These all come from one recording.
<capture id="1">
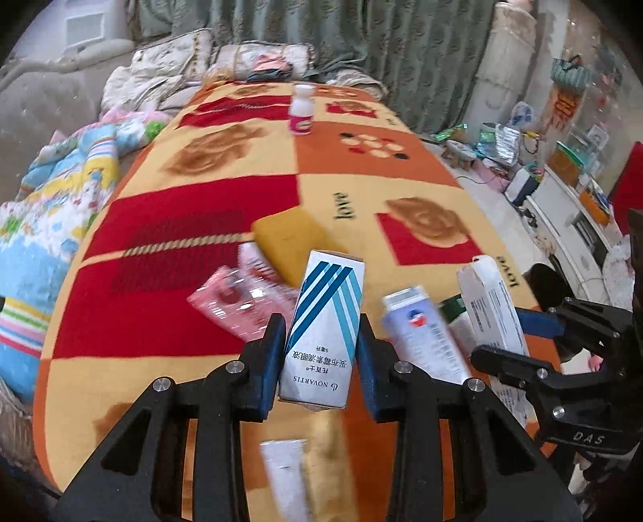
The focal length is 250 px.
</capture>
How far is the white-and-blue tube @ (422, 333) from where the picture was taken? Around 20.0 cm
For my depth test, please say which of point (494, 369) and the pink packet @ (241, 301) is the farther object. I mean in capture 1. The pink packet @ (241, 301)
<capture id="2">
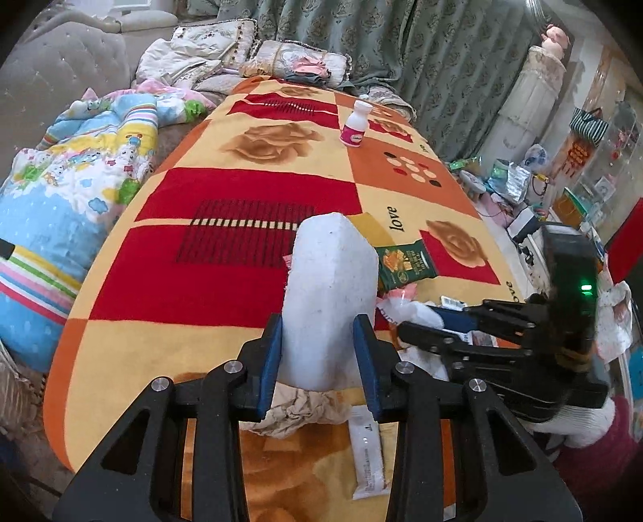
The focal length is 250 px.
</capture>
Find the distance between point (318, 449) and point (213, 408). Around 14.8 cm
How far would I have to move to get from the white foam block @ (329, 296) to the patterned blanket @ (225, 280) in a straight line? Around 15.5 cm
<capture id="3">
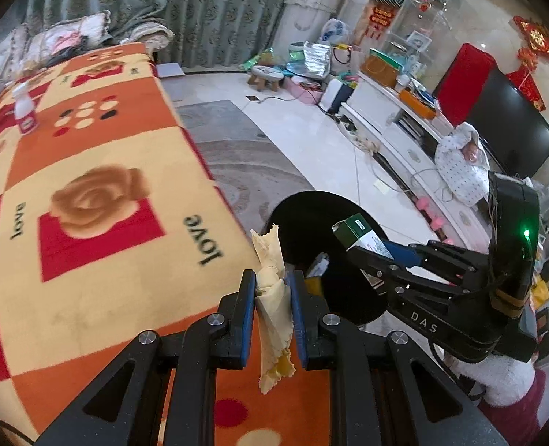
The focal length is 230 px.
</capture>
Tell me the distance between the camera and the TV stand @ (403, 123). Around 126.8 cm
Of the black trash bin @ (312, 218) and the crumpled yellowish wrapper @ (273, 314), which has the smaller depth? The crumpled yellowish wrapper
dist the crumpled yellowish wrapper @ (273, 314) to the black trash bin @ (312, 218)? Around 27.2 cm
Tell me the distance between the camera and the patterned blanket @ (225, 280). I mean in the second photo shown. Around 23.3 cm
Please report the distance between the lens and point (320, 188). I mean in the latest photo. Around 108.1 cm
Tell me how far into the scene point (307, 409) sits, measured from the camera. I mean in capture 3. Around 14.9 cm
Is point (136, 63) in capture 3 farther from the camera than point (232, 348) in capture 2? Yes
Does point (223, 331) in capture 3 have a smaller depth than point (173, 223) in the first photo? Yes
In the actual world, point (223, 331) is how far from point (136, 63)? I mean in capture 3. Around 71.2 cm
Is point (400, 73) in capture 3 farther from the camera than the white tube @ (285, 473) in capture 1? Yes
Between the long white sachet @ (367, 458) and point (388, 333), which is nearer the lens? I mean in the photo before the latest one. The long white sachet @ (367, 458)
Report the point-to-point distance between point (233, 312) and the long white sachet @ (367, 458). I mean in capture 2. Around 17.2 cm
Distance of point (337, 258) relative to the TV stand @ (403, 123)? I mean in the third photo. Around 138.2 cm
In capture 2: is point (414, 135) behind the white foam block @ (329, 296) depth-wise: Yes
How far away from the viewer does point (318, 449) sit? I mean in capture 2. Around 15.5 cm
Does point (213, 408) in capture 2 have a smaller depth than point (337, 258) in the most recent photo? Yes
